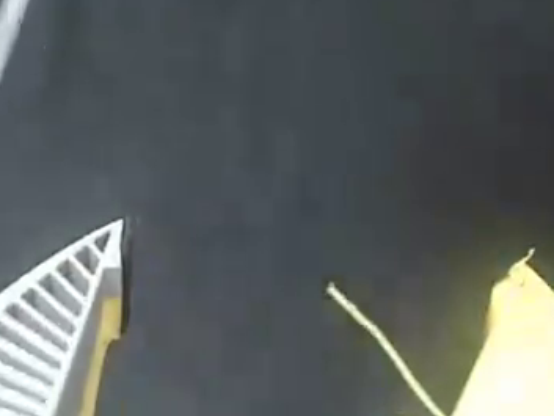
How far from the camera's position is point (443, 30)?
0.673 feet

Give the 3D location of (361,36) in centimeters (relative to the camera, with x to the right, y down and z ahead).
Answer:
(2.5, -5.0, 20.9)

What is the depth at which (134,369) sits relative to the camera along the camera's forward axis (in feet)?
0.746

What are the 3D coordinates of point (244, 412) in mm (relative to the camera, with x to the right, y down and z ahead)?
(-10, 61, 222)

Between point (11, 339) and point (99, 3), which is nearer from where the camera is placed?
point (11, 339)

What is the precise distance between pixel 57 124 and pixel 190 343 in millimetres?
82

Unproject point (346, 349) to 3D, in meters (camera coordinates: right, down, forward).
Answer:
(0.020, 0.041, 0.216)

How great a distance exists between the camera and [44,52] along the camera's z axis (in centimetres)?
22.7

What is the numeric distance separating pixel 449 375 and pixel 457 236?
39 mm

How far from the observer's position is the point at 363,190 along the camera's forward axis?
0.212m

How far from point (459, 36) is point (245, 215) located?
8.0cm

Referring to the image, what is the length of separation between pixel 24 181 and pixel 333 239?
0.103 metres

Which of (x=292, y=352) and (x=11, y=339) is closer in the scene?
(x=11, y=339)

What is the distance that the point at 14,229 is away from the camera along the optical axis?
233 millimetres

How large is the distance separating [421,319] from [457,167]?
1.74 inches

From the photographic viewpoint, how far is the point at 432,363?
8.35 inches

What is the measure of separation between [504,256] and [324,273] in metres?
0.050

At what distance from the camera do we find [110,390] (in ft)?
0.753

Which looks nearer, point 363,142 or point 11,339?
point 11,339

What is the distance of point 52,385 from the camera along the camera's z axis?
0.093 m

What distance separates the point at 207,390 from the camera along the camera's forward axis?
224 millimetres
